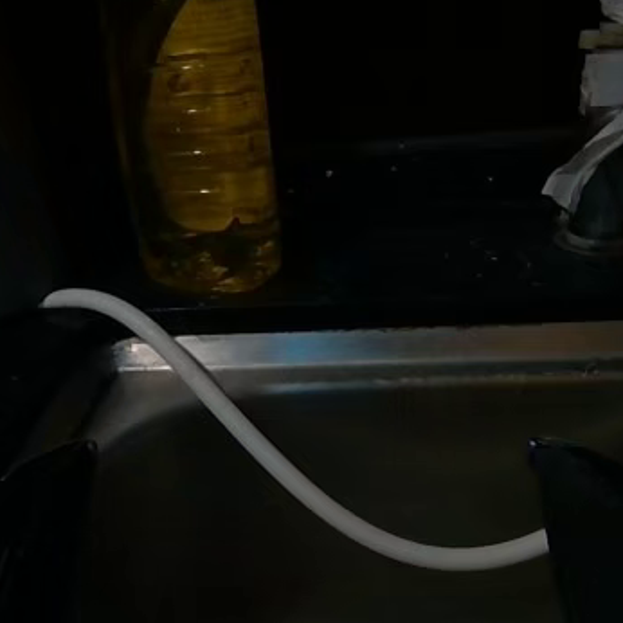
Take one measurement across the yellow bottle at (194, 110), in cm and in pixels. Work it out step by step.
True size ≈ 8.1 cm
Opposite edges: (115, 120), (265, 103)
Size in pixels = √((265 − 115)² + (120 − 103)²) = 151 px
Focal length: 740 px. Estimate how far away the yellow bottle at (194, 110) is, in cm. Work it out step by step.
Distance from the camera = focal length × true size / size in pixels = 740 × 8.1 / 151 = 39.7 cm
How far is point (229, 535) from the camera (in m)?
0.395
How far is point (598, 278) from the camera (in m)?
0.369
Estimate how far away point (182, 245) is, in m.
0.416
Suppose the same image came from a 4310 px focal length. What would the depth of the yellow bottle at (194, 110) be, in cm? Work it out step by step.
Distance from the camera = focal length × true size / size in pixels = 4310 × 8.1 / 151 = 231.2 cm
